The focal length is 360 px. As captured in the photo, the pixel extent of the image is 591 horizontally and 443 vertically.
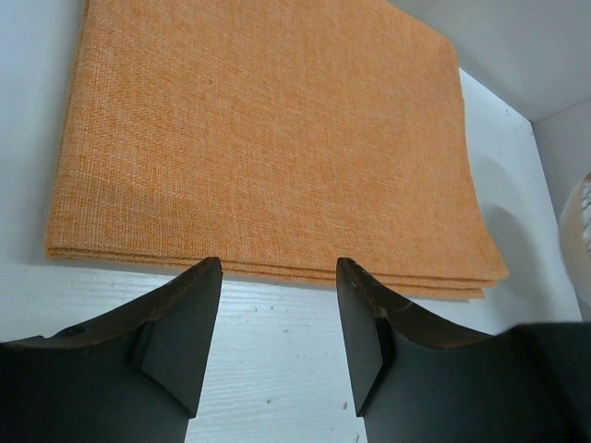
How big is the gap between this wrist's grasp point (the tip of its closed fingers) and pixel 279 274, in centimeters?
11.6

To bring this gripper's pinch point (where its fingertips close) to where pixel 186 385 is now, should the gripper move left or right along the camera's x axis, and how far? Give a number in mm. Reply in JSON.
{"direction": "left", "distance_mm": 26}

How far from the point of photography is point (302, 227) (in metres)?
0.279

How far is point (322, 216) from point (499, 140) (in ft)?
1.566

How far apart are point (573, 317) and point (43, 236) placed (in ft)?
2.419

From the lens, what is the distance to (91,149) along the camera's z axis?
197mm

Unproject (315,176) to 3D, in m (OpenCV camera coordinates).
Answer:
(0.015, -0.043, 0.313)

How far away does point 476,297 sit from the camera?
0.405 metres

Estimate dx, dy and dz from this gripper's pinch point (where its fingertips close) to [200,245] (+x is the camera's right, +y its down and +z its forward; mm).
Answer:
(-54, -4, 72)

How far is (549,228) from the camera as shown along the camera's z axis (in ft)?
2.117

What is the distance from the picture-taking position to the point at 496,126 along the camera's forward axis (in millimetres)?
629

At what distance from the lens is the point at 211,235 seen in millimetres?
228

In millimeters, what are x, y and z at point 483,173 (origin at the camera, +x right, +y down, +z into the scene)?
(280, -80, 541)

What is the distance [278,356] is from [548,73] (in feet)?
2.291

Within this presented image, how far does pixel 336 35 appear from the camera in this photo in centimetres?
39.2

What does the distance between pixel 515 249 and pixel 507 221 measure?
45 mm

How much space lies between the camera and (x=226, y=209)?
0.800 ft

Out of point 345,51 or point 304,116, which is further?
point 345,51

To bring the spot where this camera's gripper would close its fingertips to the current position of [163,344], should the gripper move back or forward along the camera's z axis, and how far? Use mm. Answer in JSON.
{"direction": "back", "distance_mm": 65}

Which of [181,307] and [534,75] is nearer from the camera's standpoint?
[181,307]

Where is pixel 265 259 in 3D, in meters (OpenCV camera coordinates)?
(-0.022, 0.023, 0.247)

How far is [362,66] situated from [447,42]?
20.6cm

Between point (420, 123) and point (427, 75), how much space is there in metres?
0.088

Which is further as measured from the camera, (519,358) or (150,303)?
(150,303)

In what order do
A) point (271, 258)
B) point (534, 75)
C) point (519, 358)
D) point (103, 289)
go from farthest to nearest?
1. point (534, 75)
2. point (271, 258)
3. point (103, 289)
4. point (519, 358)

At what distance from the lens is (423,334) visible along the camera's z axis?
0.235 ft

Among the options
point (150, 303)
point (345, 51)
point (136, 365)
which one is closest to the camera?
point (136, 365)
